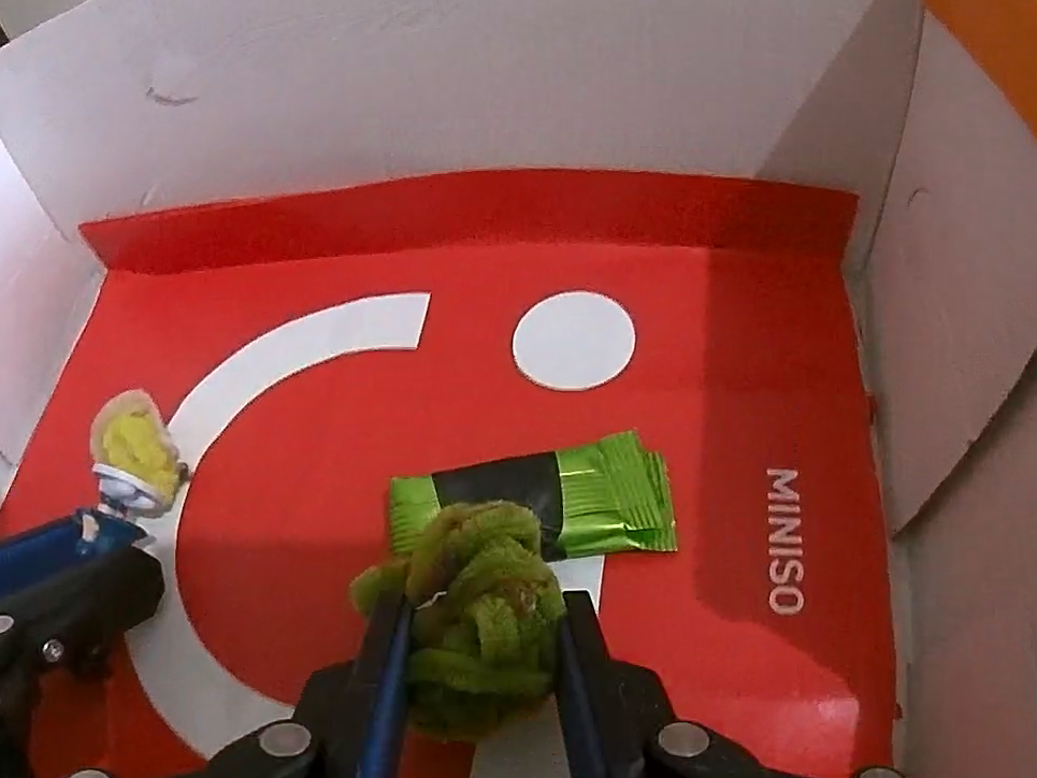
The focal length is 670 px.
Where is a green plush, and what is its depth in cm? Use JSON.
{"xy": [480, 667], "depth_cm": 10.2}
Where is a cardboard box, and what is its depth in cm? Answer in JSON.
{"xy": [981, 342], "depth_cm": 9.5}
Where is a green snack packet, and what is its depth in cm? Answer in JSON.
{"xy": [600, 498], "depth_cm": 13.8}
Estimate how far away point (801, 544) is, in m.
0.131
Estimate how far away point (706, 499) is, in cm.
14.1
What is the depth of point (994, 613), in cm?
8.6
